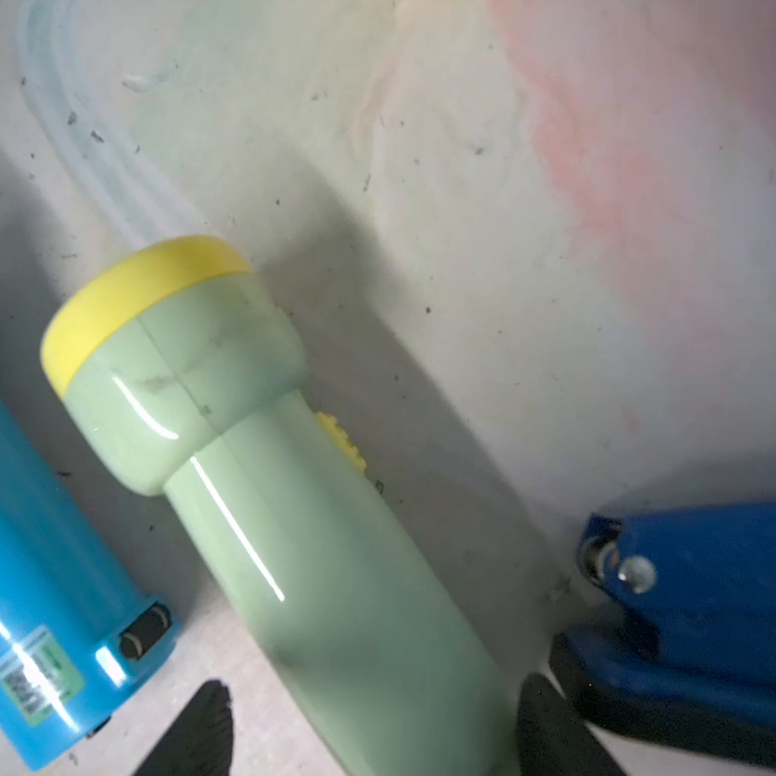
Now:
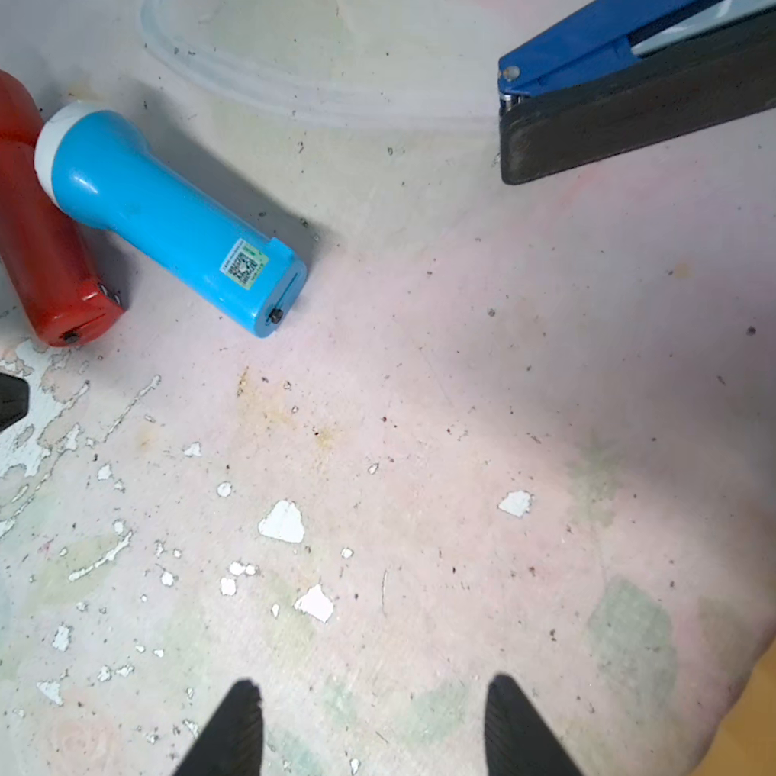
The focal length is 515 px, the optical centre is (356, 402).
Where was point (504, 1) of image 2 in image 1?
[660, 310]
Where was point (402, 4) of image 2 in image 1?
[479, 225]
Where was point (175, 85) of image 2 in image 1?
[55, 183]
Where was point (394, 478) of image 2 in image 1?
out of view
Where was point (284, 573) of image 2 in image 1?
out of view
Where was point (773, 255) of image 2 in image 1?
out of view
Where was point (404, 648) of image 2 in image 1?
out of view
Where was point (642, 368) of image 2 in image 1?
out of view
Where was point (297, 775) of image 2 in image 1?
out of view
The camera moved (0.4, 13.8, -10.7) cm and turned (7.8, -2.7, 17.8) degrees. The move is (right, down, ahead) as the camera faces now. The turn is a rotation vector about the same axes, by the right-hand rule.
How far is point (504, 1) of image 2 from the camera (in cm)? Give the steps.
Match in image 1: (660, 310)
Lens distortion: small, but non-square pixels can throw off triangulation
Depth by eye ≈ 22.5 cm
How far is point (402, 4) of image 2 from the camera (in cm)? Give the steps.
Match in image 1: (479, 225)
Lens distortion: small, but non-square pixels can throw off triangulation
Depth by eye ≈ 23.5 cm
